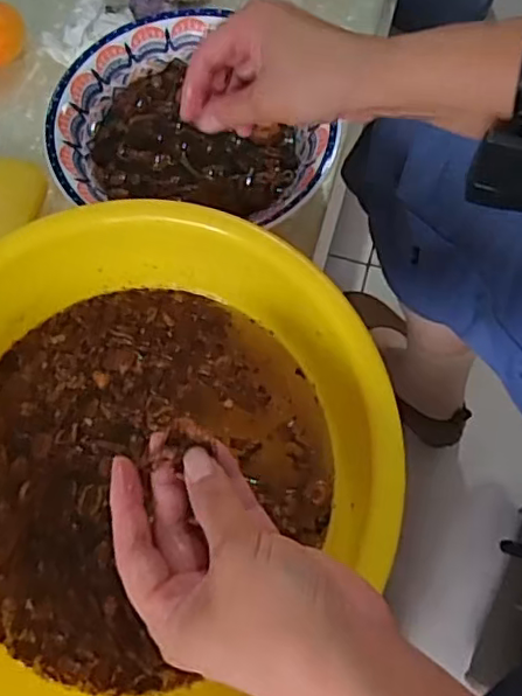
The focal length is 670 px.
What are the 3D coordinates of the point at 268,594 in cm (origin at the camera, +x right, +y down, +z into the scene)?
(0.2, 8.8, 26.4)

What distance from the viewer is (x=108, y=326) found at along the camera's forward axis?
434 mm

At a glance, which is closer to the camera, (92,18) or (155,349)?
(155,349)

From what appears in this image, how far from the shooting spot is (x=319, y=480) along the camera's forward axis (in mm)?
405

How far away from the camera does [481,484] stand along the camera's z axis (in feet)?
2.87

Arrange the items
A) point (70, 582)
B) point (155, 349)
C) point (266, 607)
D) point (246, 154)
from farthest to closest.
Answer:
point (246, 154) → point (155, 349) → point (70, 582) → point (266, 607)

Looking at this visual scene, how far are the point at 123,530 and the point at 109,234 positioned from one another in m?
0.17

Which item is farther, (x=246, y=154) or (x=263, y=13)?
(x=246, y=154)

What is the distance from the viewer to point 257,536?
28.3 centimetres

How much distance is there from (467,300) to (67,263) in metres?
0.31

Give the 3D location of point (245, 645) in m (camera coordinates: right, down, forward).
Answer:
(-0.006, 0.106, 0.264)

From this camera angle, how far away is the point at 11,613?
0.38 m

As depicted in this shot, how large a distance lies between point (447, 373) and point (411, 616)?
0.27 metres

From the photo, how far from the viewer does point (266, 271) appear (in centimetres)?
38.3

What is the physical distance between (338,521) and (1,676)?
186mm

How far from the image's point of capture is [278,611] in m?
0.26

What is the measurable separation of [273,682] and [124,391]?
205mm

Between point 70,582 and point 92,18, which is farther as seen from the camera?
point 92,18

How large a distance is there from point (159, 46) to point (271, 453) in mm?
320

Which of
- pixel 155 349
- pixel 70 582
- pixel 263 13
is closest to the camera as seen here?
pixel 263 13

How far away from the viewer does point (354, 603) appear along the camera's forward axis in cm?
27.4

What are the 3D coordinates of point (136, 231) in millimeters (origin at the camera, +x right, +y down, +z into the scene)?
(-76, -73, 394)

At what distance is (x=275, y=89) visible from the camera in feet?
1.15
